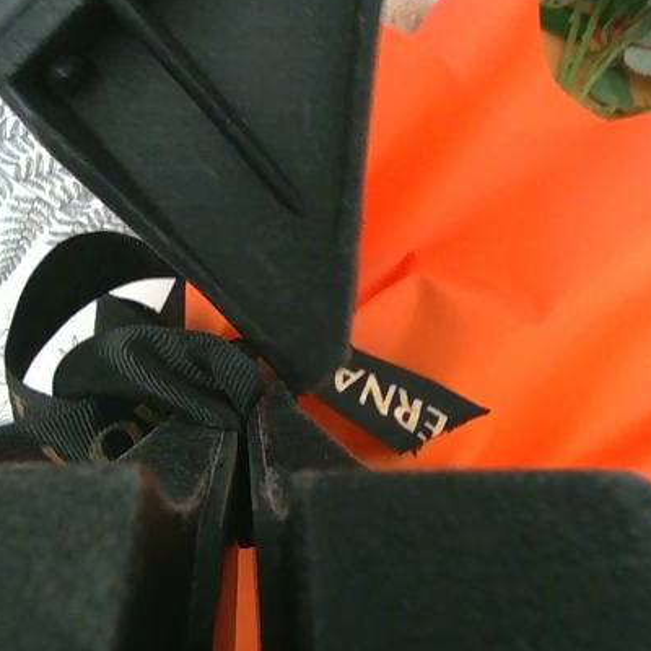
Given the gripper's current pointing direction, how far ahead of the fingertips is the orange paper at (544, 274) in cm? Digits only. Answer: 5.8
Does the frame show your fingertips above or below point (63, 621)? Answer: above
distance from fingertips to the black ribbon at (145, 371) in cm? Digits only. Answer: 3.2
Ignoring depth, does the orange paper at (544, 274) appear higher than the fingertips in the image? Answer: yes
